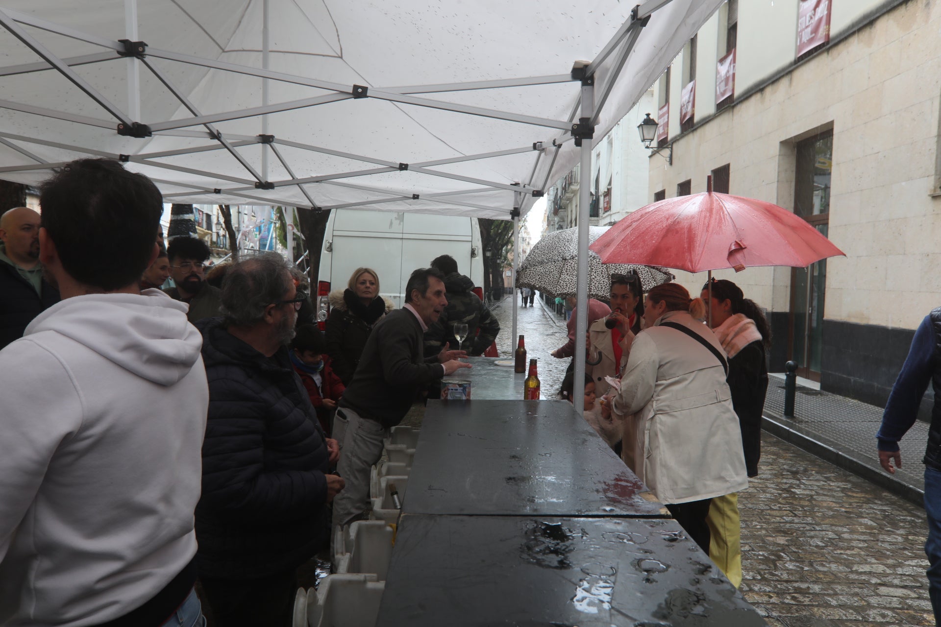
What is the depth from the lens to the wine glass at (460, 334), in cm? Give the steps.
Edge pixels: (460, 323), (460, 349)
Physical size across the view: about 20.0 cm
Size in the image = 349 - 323 = 26 px
Focal length: about 640 px
Distance from the camera = focal length * physical size / size in the image = 640 * 20.0 / 26 = 492.3 cm
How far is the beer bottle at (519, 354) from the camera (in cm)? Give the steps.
Edge pixels: (521, 334), (520, 372)
Physical size across the view: about 31.9 cm
Size in the image = sqrt((521 - 520)^2 + (372 - 334)^2) = 38 px
Distance from the camera = focal length * physical size / size in the image = 640 * 31.9 / 38 = 537.3 cm
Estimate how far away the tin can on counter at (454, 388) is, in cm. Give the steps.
Edge pixels: (441, 389), (471, 389)
Physical size across the view: about 18.4 cm
Size in the image = 471 - 441 = 30 px
Distance from the camera = focal length * physical size / size in the image = 640 * 18.4 / 30 = 392.5 cm
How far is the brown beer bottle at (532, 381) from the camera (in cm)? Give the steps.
Edge pixels: (533, 358), (531, 400)
Physical size across the view: about 27.0 cm
Size in the image = sqrt((533 - 531)^2 + (400 - 358)^2) = 42 px
Distance from the camera = focal length * physical size / size in the image = 640 * 27.0 / 42 = 411.4 cm
